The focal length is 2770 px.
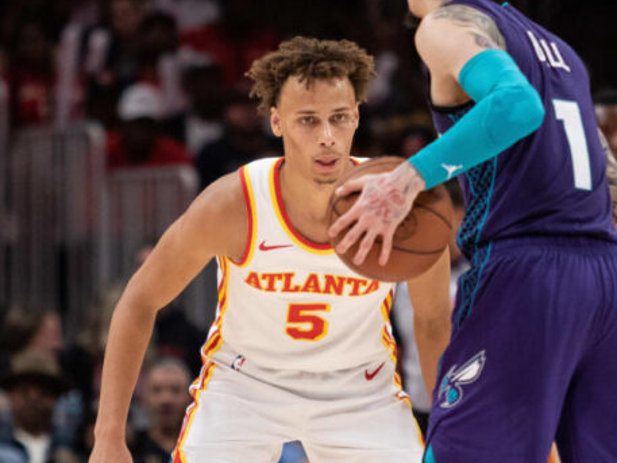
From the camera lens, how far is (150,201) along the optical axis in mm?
20079

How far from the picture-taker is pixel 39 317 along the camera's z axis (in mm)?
17851

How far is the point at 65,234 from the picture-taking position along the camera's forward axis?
67.6ft

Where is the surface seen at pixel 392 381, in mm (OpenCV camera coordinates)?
(277, 497, 9184)

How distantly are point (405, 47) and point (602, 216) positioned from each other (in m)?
18.7

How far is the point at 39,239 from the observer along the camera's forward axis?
68.2 ft

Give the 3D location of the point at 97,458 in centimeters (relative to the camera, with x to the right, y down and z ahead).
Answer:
(-64, 69, 838)

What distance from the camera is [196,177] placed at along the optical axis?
66.9 feet

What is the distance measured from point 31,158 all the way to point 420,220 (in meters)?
14.0

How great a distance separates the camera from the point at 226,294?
905cm

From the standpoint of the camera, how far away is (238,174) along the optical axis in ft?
28.8

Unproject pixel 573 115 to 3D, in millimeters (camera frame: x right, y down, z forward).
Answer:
(693, -304, 7250)

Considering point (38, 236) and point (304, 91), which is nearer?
point (304, 91)

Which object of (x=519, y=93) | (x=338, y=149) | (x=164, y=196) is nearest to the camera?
(x=519, y=93)

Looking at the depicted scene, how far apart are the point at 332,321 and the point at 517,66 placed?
1.95 metres

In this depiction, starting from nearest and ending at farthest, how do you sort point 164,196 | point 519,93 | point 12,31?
1. point 519,93
2. point 164,196
3. point 12,31

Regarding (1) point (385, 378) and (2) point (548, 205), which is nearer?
(2) point (548, 205)

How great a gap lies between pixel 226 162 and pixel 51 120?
3034 mm

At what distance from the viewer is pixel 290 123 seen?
856 cm

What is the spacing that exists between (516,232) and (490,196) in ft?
0.52

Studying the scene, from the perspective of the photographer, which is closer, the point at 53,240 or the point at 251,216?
the point at 251,216

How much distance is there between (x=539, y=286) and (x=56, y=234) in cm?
1395

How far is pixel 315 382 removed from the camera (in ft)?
29.3
